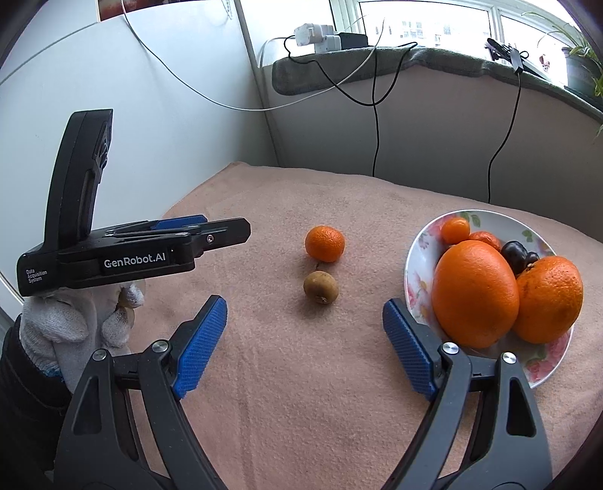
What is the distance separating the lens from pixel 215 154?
16.56 inches

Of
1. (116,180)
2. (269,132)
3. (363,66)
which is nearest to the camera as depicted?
(116,180)

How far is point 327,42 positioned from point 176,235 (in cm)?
46.2

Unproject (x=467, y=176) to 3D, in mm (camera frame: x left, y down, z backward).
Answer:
(-310, -115, -343)

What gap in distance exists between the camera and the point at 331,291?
18.2 cm

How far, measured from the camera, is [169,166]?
1.115ft

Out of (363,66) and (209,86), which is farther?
(209,86)

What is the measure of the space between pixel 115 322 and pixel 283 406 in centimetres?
13.1

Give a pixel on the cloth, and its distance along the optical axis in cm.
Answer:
(286, 377), 14.9 cm

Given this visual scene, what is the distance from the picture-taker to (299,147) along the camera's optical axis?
1.710ft

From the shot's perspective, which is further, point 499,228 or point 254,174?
point 254,174

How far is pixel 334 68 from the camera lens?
0.345 metres

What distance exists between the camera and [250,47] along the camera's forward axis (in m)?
0.385

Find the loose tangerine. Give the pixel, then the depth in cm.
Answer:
(325,243), 20.7 cm

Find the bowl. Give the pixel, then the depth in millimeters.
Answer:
(415, 260), 169 millimeters

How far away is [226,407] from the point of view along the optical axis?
13.4cm

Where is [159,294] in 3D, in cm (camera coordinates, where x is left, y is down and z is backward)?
(16.8, 6.7, -23.0)

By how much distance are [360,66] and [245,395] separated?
0.462 meters

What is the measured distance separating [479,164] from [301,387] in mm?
438

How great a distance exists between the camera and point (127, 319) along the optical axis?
12.4 centimetres
